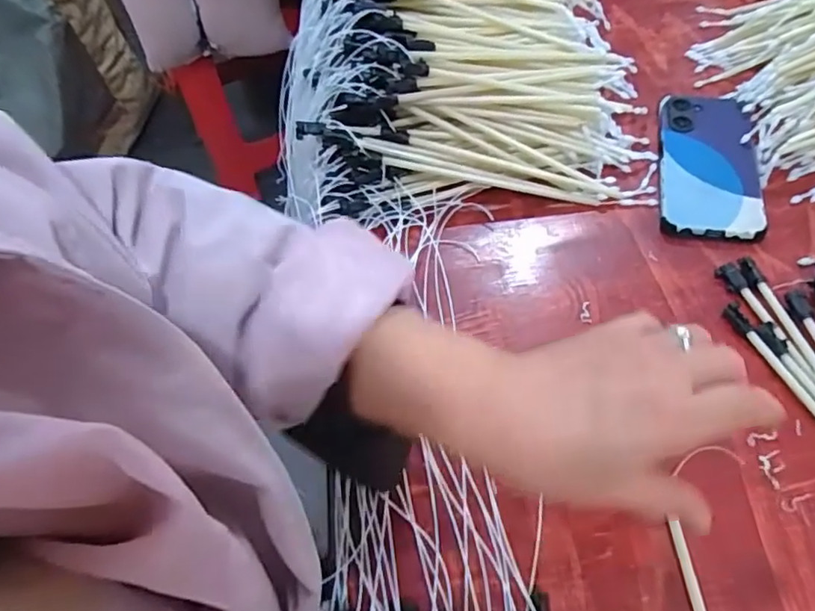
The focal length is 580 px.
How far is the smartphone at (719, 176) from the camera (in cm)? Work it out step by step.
Edges: (712, 98), (712, 238)
True size across the line of sight ≈ 11.8 cm
Size in pixels = 238 - 98 = 140 px
Distance = focal length * true size / size in pixels = 580 * 11.8 / 140 = 48.9 cm
